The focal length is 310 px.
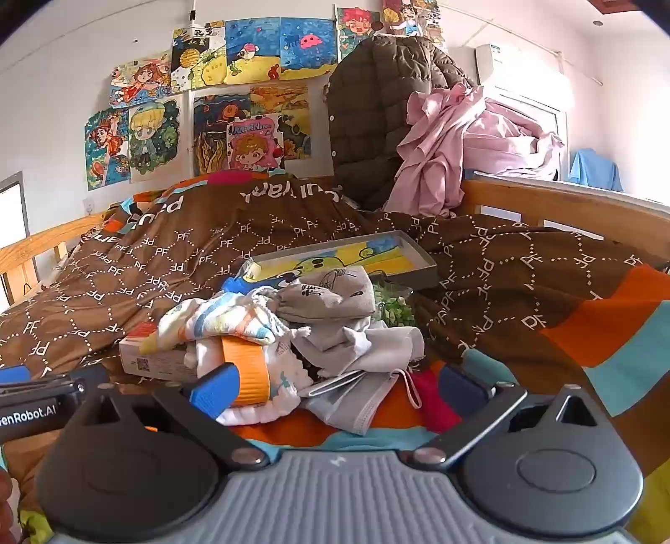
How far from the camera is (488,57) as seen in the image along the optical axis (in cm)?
122.2

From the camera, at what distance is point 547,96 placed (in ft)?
4.83

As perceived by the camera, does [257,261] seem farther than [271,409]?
Yes

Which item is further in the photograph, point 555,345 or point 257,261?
point 257,261

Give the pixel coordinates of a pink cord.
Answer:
(413, 386)

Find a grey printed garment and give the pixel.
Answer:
(330,293)

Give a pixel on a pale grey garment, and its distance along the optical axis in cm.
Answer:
(359,347), 30.1 cm

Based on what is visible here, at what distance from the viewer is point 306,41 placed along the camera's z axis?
3.663 feet

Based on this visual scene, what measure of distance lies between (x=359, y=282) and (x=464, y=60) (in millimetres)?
1773

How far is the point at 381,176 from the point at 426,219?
0.38m

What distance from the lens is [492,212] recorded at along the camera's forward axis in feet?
2.00

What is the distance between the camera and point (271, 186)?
0.91 metres

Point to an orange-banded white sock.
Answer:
(247, 376)

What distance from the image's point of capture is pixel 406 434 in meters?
0.26

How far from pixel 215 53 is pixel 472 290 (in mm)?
1464

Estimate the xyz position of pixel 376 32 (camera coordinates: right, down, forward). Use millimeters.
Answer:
(188, -1322, 1168)

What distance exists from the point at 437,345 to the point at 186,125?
4.510 feet

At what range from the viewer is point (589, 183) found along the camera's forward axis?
1.64m

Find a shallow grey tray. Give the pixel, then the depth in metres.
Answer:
[423, 255], 0.550 metres

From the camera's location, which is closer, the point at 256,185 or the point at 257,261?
the point at 257,261

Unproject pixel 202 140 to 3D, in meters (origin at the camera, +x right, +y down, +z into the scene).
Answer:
(-0.611, -0.670, 1.176)

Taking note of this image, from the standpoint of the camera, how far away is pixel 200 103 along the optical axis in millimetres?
1110
